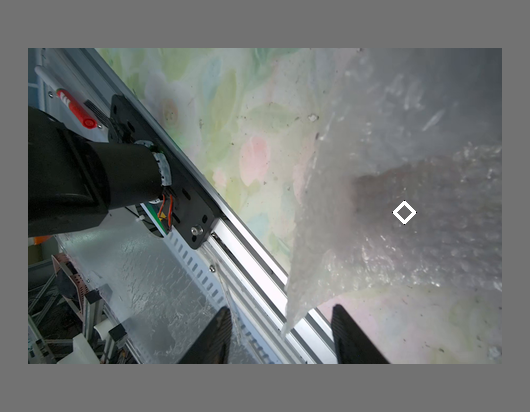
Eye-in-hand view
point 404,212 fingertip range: 10.4 cm.
